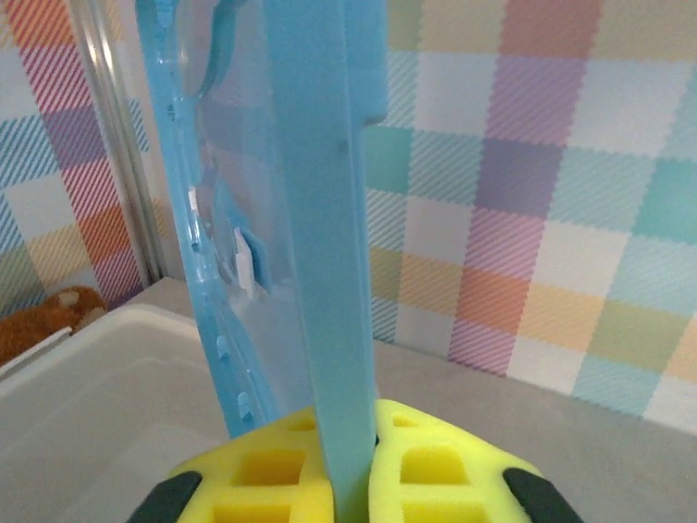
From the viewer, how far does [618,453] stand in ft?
1.705

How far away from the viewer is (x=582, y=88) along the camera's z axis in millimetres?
435

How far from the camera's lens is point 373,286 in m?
0.665

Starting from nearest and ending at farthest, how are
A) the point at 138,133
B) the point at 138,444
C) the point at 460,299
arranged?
the point at 138,444, the point at 460,299, the point at 138,133

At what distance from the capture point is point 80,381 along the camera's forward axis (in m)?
0.446

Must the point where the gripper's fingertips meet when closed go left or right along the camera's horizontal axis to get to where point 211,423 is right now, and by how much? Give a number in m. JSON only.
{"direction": "left", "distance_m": 0.164}

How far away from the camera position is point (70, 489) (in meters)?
0.463

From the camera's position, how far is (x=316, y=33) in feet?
0.150

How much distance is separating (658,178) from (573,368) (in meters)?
0.270

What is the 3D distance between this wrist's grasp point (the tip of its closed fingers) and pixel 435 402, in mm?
536

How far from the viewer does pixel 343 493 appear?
65 millimetres

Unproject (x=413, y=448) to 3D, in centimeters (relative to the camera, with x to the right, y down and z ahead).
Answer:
(1.1, 3.0, 7.0)

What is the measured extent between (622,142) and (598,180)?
4.4 cm

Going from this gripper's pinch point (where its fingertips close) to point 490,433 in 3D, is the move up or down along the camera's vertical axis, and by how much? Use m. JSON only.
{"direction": "down", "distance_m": 0.183}

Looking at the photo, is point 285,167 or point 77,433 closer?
point 285,167

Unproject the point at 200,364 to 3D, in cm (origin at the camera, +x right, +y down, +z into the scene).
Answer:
(-15.9, 11.3, 47.7)

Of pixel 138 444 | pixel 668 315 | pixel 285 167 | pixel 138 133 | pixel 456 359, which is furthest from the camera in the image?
pixel 138 133

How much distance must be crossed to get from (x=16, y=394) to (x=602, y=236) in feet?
2.052

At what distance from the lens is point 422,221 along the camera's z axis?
582 mm

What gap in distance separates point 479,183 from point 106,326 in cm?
46.2

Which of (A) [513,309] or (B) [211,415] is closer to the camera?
(B) [211,415]

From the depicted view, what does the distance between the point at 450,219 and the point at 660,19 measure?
28.3 cm

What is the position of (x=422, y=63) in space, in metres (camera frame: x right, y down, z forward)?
(0.091, -0.230, 0.492)

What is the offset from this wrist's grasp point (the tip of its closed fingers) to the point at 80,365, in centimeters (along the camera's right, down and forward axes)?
(-27.6, 7.2, 35.0)

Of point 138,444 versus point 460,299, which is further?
point 460,299

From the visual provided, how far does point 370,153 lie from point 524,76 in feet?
0.663

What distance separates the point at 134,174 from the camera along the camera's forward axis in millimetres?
774
